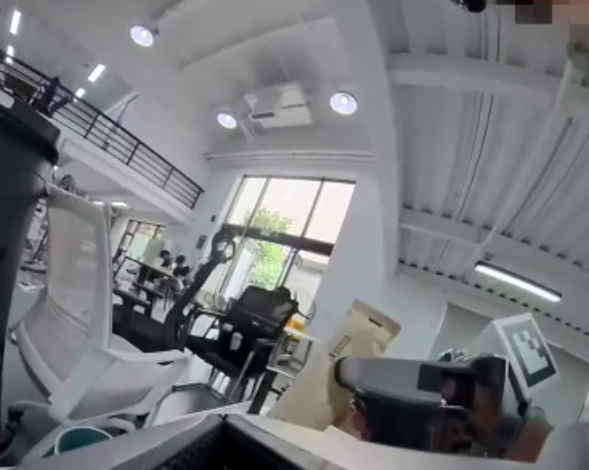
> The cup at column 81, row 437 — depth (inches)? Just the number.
5.6
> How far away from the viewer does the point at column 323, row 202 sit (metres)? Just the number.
5.432
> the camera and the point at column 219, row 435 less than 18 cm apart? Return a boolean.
true
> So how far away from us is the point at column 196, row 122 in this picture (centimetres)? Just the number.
584.3
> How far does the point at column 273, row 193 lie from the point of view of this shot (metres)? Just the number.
5.929
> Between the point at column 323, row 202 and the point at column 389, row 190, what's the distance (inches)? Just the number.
119.0
